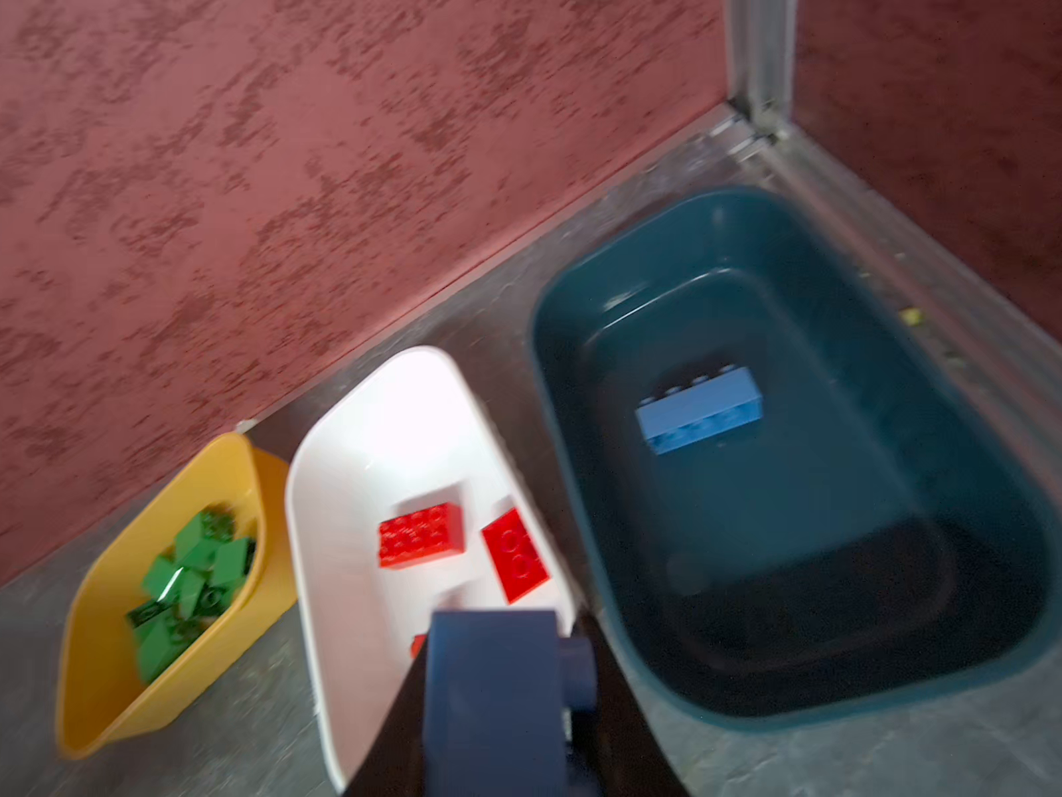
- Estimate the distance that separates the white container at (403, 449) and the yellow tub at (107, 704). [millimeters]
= 334
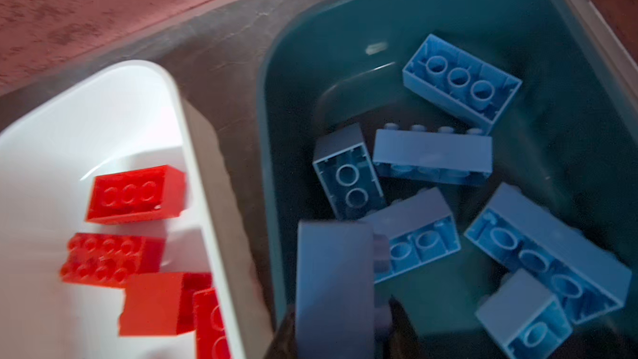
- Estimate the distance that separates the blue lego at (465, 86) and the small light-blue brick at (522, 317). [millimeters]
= 119
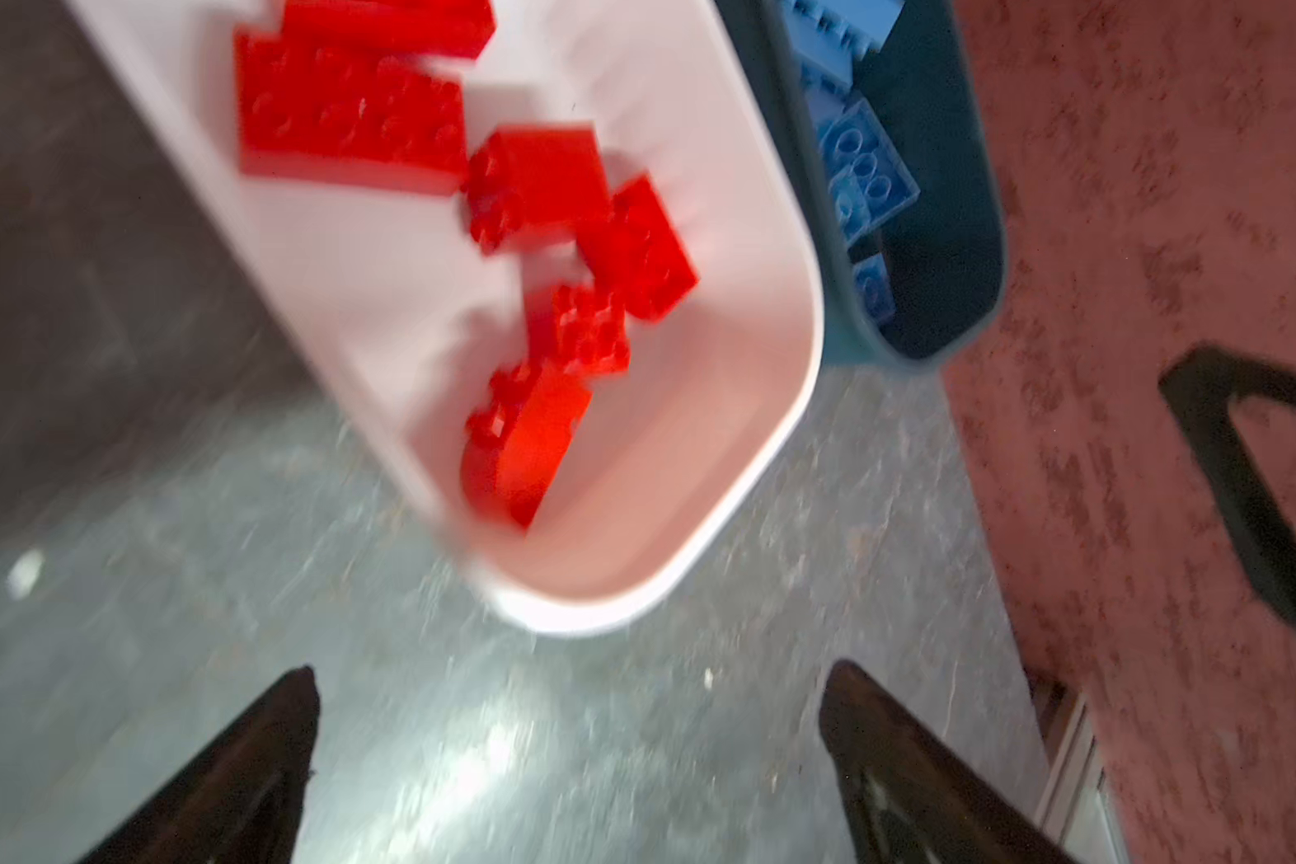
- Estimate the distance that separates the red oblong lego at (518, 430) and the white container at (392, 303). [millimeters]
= 57
